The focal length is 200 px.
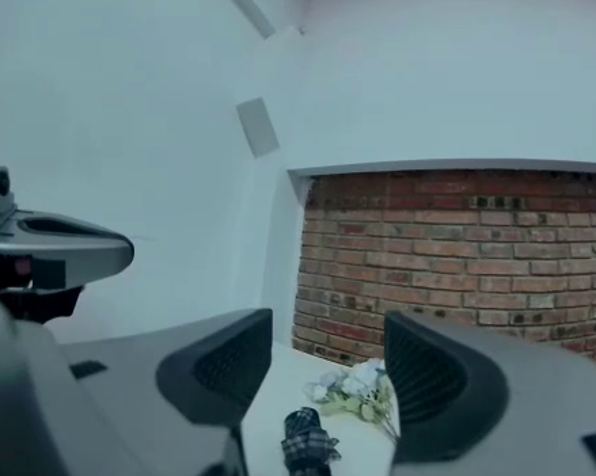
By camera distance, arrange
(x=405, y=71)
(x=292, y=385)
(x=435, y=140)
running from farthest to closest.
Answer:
(x=405, y=71)
(x=435, y=140)
(x=292, y=385)

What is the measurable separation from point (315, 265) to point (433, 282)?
470 mm

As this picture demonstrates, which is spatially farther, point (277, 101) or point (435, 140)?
point (277, 101)

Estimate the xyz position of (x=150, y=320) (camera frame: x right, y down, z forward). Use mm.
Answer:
(-452, 260, 557)

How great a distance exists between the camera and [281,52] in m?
0.680

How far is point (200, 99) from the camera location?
0.609 meters

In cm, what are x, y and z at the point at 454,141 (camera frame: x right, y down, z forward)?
(49.5, -29.9, 49.0)

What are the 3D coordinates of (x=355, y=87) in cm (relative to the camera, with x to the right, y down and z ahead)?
(22.4, -62.4, 68.5)

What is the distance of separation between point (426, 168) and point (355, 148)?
27.1cm

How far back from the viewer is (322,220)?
88.0 centimetres

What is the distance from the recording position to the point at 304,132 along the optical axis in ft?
2.593

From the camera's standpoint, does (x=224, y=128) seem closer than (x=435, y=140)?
No

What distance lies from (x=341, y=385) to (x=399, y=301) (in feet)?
1.341

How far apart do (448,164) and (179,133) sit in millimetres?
904

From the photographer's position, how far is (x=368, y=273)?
2.468 feet

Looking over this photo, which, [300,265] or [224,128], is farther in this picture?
[300,265]

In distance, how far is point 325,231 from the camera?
86.8 centimetres

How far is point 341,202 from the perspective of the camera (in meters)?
0.841

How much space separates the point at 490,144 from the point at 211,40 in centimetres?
109.4

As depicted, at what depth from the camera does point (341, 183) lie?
849 mm

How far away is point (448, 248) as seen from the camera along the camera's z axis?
1.992 ft

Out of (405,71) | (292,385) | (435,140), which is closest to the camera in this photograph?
(292,385)

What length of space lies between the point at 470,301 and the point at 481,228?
0.261 meters
